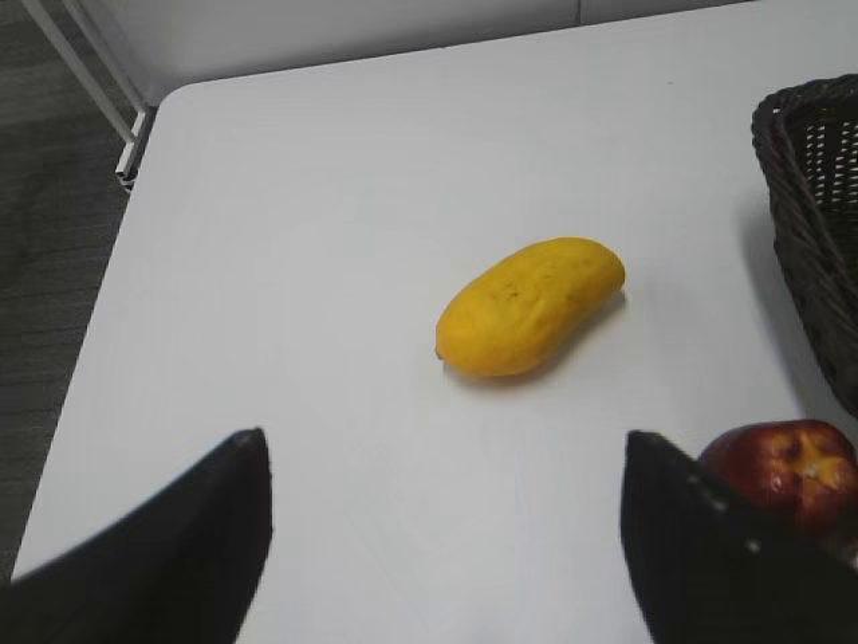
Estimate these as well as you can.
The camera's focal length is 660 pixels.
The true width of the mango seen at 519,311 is 6 cm.
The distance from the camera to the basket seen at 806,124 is 37 cm.
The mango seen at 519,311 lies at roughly 37 cm from the camera.
